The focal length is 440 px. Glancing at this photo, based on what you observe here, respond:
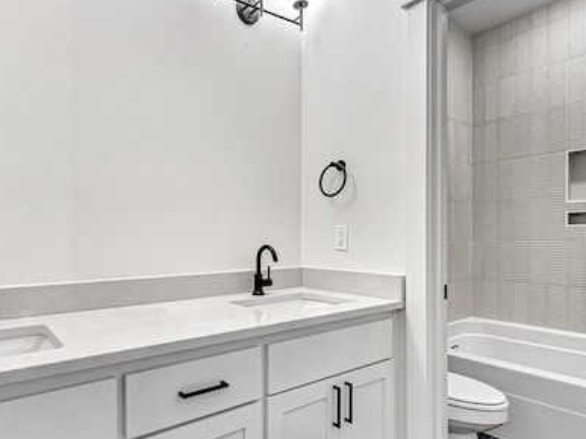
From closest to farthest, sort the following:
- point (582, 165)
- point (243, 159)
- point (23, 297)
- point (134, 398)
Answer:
1. point (134, 398)
2. point (23, 297)
3. point (243, 159)
4. point (582, 165)

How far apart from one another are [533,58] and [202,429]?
311 cm

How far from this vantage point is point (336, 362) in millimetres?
1475

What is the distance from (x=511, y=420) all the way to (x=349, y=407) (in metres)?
1.38

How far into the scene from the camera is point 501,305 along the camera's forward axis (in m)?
3.24

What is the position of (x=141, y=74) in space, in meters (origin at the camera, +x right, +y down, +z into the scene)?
(-0.58, -0.55, 1.61)

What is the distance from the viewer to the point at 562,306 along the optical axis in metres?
2.97

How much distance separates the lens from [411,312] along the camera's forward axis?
1.70 m

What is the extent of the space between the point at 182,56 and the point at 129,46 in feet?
0.74

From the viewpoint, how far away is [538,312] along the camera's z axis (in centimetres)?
307

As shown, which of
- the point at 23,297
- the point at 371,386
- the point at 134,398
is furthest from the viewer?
the point at 371,386

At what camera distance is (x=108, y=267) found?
4.92ft

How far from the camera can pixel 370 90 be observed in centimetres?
186

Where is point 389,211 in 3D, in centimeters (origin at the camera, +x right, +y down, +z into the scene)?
(36, -3, 177)

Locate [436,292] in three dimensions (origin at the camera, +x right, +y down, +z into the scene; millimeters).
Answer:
(511, 270, 1675)

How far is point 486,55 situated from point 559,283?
64.5 inches

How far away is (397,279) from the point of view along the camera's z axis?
1.71 metres

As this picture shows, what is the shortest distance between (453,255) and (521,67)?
4.33 ft

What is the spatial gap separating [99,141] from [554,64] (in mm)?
2855

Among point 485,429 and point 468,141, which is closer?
point 485,429

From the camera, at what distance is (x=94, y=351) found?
93 cm

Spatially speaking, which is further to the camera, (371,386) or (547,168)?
(547,168)

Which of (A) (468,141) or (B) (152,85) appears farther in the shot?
(A) (468,141)
